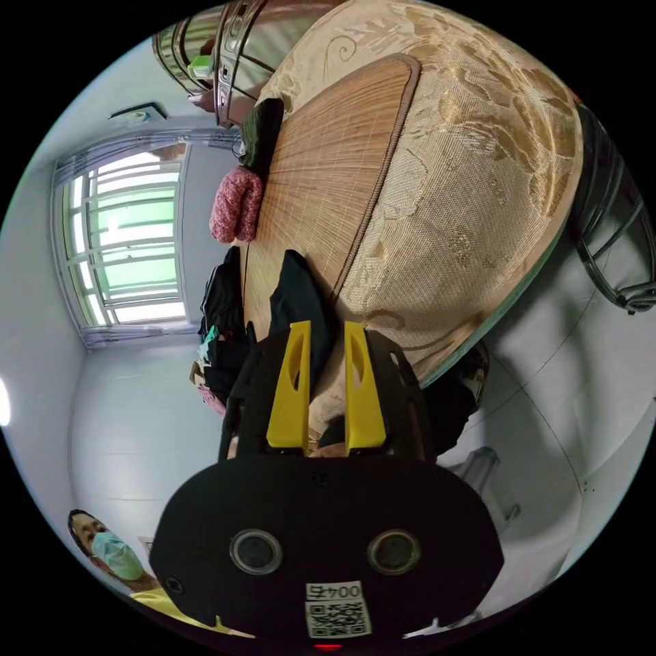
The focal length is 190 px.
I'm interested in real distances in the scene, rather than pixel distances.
> Find the distance between pixel x=298, y=278 and pixel x=332, y=365.
Approximately 16.9 cm
> Estimate how far from the lens pixel x=436, y=221 is.
Approximately 15.3 cm
> Does pixel x=396, y=206 appear deeper in the image than pixel x=298, y=278?
No
> camera to pixel x=168, y=345 distance pls
Approximately 279.5 cm
> What depth does the camera see pixel x=201, y=404 at?
Approximately 225.4 cm
> Estimate the distance that separates pixel x=168, y=345 and pixel x=436, y=221.
Approximately 401.4 cm
